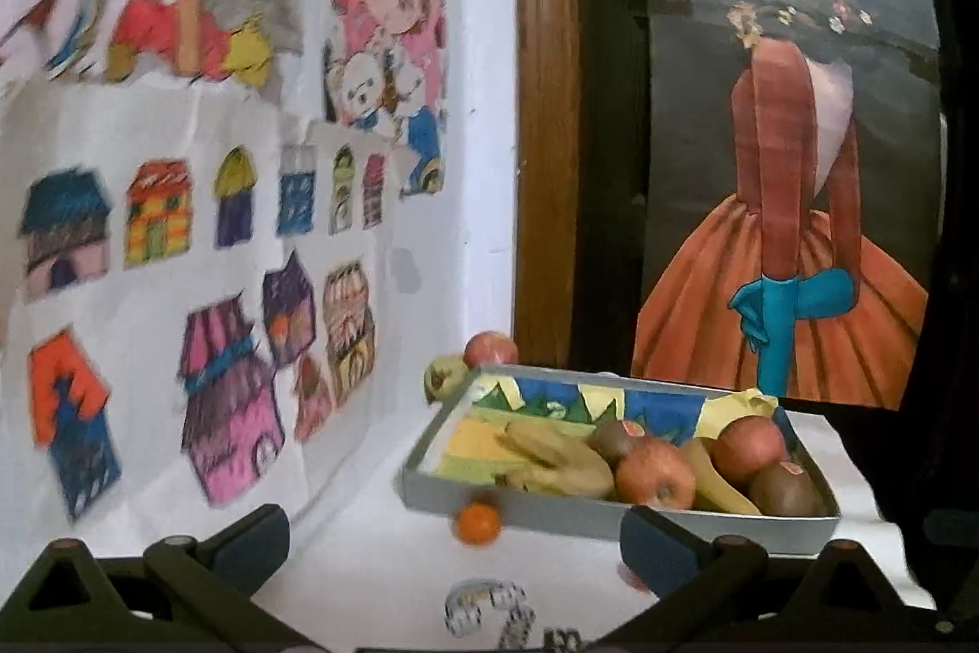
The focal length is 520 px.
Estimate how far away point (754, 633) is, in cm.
5.8
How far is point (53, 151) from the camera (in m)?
0.14
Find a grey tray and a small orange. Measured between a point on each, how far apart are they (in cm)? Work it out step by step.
Grey tray: at (568, 515), depth ≈ 35.5 cm
Small orange: at (479, 522), depth ≈ 35.0 cm
Gap in the image plane ≈ 6.4 cm
Depth gap = 35.5 - 35.0 = 0.5 cm
Total distance = √(gap in the image plane² + depth gap²) = √(6.4² + 0.5²) = 6.4 cm
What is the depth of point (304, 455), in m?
0.33
